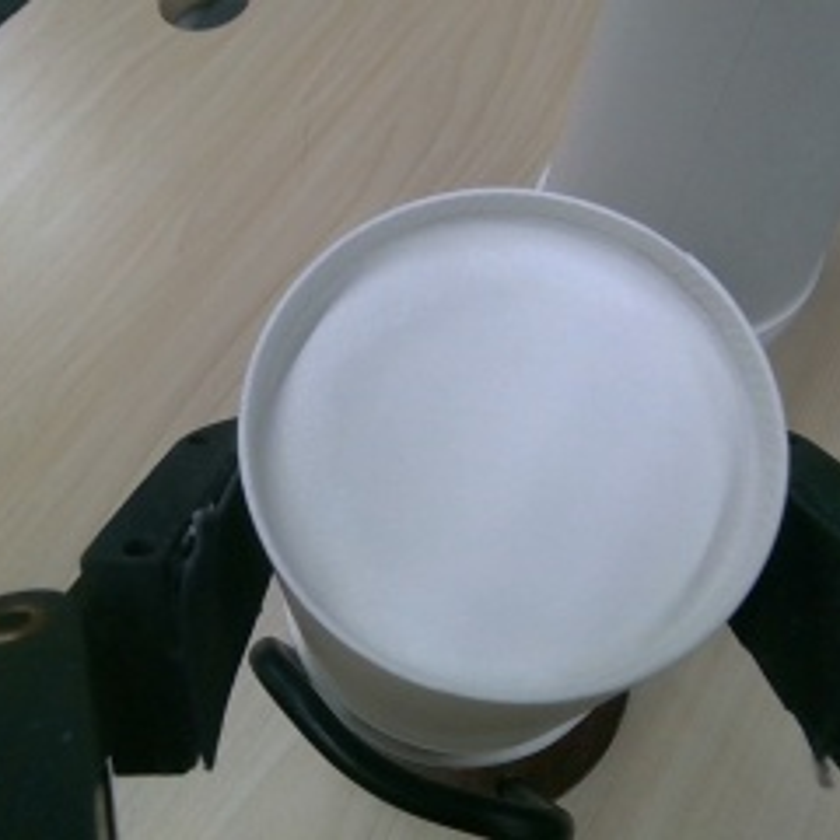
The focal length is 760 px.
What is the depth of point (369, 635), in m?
0.071
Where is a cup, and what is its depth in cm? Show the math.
Pixel: (512, 460)
Opposite edges: (430, 201), (597, 703)
Apparent span = sqrt((597 - 430)**2 + (703 - 201)**2) = 529 px
Real span ~ 5.4 cm
Depth = focal length * real span / apparent span = 760 * 5.4 / 529 = 7.8 cm
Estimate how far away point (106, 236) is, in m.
0.340
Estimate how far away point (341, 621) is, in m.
0.072
